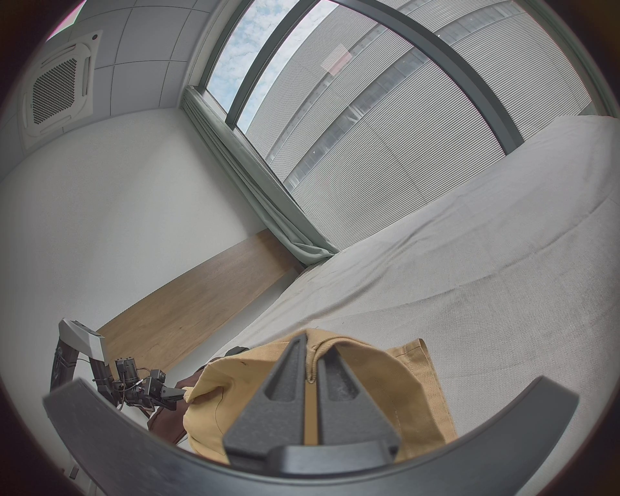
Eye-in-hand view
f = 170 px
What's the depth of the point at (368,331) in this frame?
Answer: Approx. 27.9 cm.
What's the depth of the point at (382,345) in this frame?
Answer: Approx. 22.7 cm.
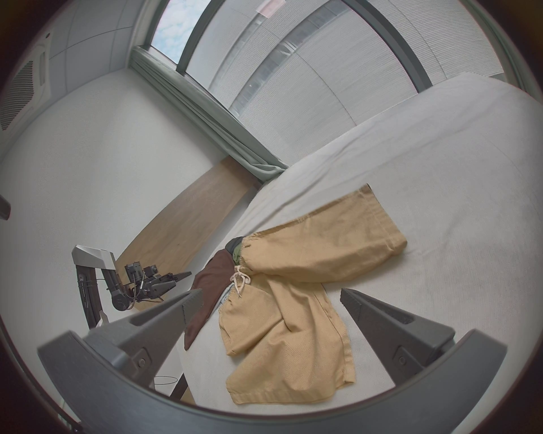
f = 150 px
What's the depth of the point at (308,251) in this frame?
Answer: Approx. 33.2 cm.
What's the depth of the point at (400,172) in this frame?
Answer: Approx. 27.8 cm.
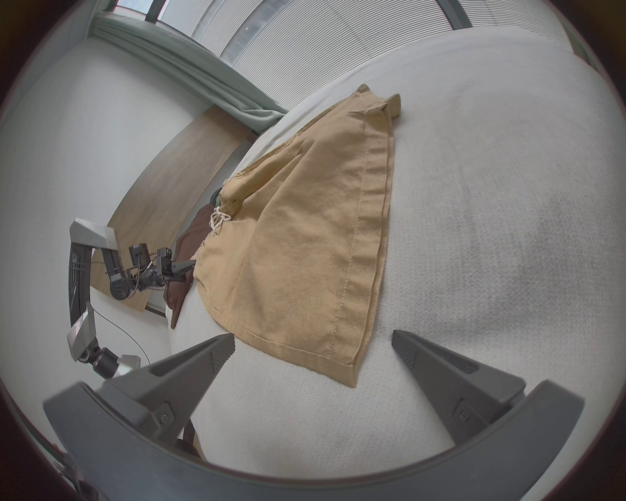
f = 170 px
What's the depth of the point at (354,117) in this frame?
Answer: Approx. 14.8 cm.
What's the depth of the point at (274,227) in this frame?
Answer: Approx. 16.0 cm.
